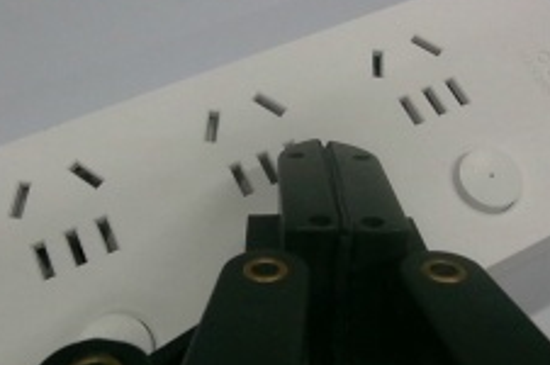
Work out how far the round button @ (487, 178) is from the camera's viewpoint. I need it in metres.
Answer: 0.111 metres.
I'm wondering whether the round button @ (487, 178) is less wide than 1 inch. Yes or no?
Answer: Yes.
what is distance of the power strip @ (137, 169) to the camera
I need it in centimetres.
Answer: 10.9 centimetres.
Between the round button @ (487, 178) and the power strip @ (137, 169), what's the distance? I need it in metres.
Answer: 0.073 metres.
